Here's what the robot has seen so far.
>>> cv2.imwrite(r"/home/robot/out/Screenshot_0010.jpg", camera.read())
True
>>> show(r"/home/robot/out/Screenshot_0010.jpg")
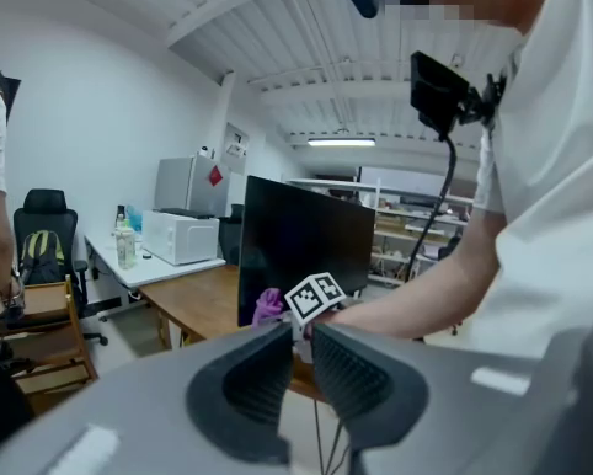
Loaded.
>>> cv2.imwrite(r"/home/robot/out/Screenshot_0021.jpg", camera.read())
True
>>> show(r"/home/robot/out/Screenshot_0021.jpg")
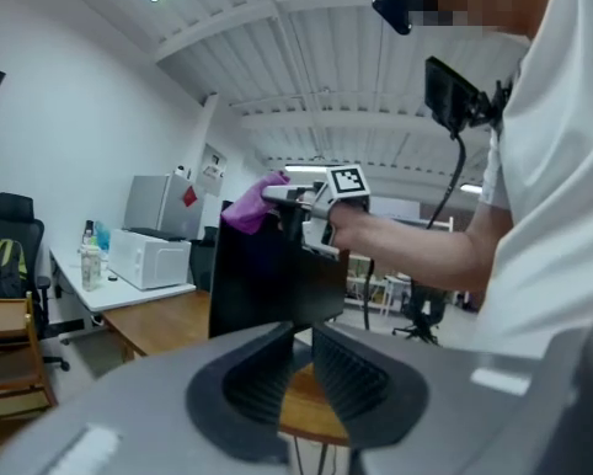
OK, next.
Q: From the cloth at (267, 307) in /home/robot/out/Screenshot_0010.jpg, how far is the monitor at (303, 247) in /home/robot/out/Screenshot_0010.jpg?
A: 0.18 meters
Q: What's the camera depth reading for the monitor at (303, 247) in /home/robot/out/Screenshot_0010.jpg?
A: It's roughly 0.51 meters from the lens.
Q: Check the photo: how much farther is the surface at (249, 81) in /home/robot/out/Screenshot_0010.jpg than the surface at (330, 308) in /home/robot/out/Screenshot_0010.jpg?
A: by 1.61 meters
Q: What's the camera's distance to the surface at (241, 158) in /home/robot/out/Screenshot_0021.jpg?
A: 2.62 meters.
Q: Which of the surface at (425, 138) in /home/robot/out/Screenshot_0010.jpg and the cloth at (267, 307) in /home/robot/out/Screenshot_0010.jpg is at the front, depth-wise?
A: The cloth at (267, 307) in /home/robot/out/Screenshot_0010.jpg, I think.
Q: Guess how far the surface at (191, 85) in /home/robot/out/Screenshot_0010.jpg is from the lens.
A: 1.51 meters or so.
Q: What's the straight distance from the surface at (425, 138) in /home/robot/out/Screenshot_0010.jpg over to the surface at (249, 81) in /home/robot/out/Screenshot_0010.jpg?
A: They're about 2.99 meters apart.
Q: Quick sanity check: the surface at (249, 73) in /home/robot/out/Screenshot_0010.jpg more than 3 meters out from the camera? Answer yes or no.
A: No.
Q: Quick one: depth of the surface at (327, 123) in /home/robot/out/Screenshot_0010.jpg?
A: The camera is 2.92 meters from the surface at (327, 123) in /home/robot/out/Screenshot_0010.jpg.
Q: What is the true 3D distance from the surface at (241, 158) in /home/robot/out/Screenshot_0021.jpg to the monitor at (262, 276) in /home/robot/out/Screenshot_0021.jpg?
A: Close to 2.65 meters.
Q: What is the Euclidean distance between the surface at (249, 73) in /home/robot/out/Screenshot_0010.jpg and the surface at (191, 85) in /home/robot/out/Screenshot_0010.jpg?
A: 0.74 meters
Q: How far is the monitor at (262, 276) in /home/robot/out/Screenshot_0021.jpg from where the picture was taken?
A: The camera is 0.44 meters from the monitor at (262, 276) in /home/robot/out/Screenshot_0021.jpg.
